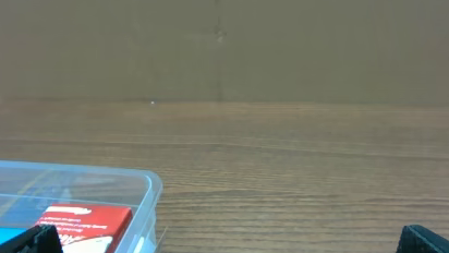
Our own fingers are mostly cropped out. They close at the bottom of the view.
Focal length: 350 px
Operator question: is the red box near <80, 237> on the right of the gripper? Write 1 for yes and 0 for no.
0

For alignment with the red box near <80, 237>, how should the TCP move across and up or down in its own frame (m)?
It's 0.102m to the left and 0.111m down in the gripper's frame.

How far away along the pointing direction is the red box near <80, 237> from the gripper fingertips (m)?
0.118m or so.

